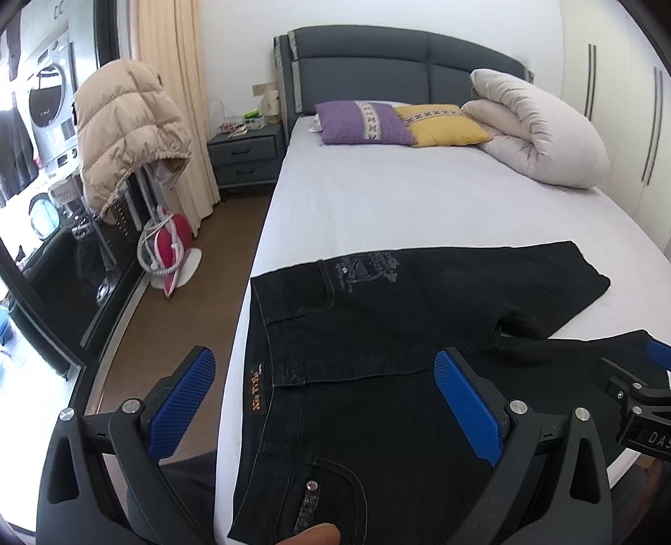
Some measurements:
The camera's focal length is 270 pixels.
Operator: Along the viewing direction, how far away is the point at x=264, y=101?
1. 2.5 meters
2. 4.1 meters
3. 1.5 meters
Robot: 3
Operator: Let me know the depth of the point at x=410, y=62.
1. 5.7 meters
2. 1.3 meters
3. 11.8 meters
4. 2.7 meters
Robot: 2
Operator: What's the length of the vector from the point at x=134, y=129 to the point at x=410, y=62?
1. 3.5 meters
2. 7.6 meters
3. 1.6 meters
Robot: 3
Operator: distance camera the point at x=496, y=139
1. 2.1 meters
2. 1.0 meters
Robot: 2
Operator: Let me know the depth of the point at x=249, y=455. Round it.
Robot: 0.2 meters.
